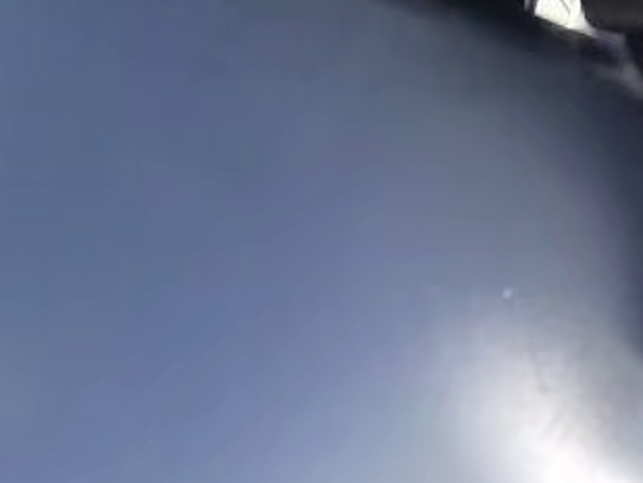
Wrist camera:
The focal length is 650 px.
**If I'm looking through this camera, how far away is the surface at <438, 96>, in mm?**
72 millimetres.

**What's the depth to the surface at <175, 88>, in mm?**
66 millimetres.

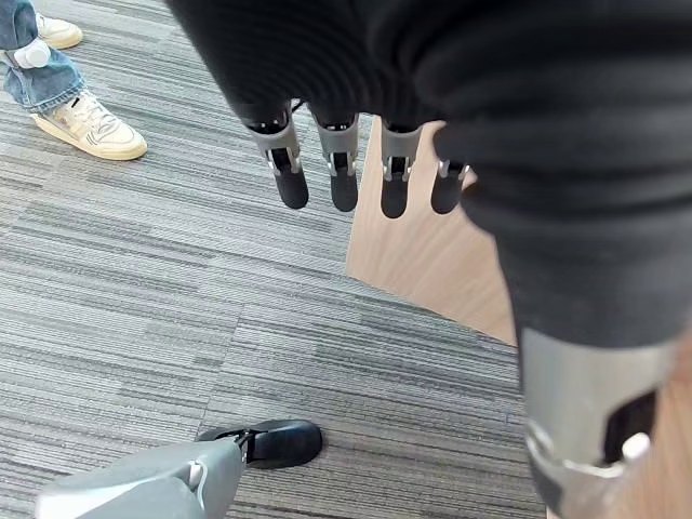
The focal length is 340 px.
**If I'm looking through this camera, how far away is the surface at <176, 110>, in mm?**
793 millimetres.

**What's the depth to the surface at <393, 66>, in mm?**
66 millimetres.

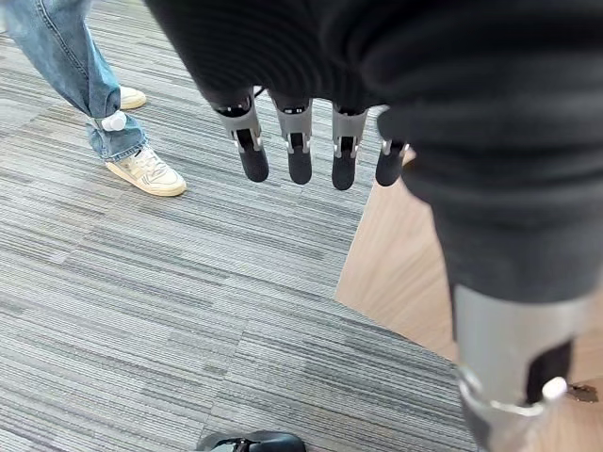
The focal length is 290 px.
**If I'm looking through this camera, how far away is the surface at <168, 277>, in mm?**
659 millimetres.

**What's the depth to the surface at <214, 68>, in mm?**
79 millimetres.

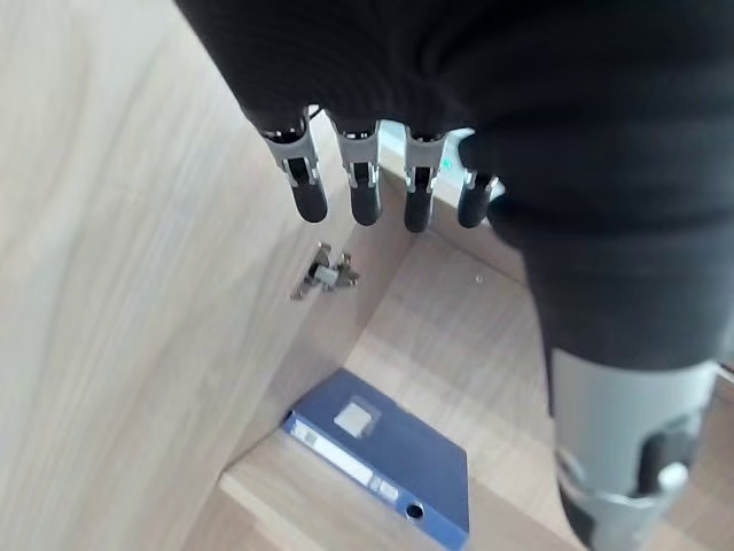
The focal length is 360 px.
**If I'm looking through this camera, how far away is the surface at <315, 202>, in mm?**
175 millimetres.

**What's the depth to the surface at <283, 103>, in mm?**
88 millimetres.

